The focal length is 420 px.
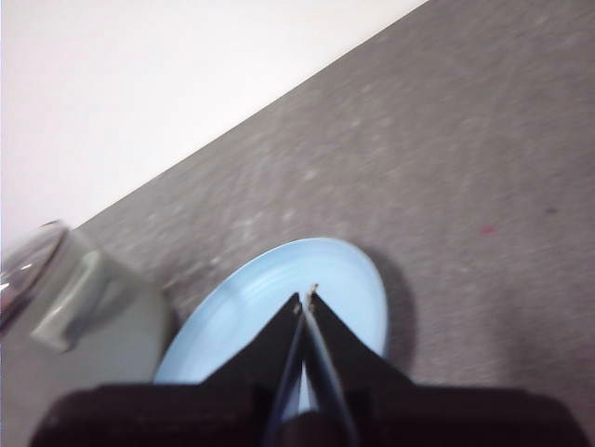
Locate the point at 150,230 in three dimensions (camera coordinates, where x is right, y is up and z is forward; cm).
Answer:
(-25.1, -1.3, 68.1)

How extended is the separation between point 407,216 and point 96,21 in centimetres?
68.2

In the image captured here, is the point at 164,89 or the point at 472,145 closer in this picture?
the point at 472,145

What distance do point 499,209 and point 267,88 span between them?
0.589 metres

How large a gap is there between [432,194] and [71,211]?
0.954m

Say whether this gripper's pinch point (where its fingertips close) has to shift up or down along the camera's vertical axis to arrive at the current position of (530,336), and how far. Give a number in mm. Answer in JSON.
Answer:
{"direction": "down", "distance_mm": 32}

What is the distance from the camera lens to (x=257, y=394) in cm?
6.1

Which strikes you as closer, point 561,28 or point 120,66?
point 561,28

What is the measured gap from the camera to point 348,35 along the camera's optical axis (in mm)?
707

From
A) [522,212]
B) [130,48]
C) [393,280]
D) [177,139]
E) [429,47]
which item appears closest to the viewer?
[522,212]

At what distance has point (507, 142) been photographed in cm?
31.9

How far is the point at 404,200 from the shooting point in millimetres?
343

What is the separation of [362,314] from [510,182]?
0.447ft

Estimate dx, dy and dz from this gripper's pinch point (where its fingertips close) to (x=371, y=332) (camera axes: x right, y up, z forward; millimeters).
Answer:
(42, -43, 129)

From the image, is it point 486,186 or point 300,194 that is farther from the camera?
point 300,194

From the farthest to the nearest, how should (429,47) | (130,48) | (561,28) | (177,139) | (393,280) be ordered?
(177,139) → (130,48) → (429,47) → (561,28) → (393,280)

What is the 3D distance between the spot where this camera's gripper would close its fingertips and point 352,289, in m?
0.169

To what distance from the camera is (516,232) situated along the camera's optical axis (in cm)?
25.9

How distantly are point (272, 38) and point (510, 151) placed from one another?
0.529 metres

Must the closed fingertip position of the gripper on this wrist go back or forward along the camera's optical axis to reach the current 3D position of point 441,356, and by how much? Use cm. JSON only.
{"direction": "forward", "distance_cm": 9.9}

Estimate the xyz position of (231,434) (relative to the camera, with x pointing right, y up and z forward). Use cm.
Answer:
(-0.9, -2.7, 5.3)

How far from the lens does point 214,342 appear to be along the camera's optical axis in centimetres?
35.3

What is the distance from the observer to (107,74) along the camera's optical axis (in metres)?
0.786

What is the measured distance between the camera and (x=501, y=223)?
270mm

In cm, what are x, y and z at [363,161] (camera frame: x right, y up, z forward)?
(6.0, 6.2, 42.8)

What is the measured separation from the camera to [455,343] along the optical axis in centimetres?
23.3

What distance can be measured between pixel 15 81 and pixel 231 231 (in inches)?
24.69
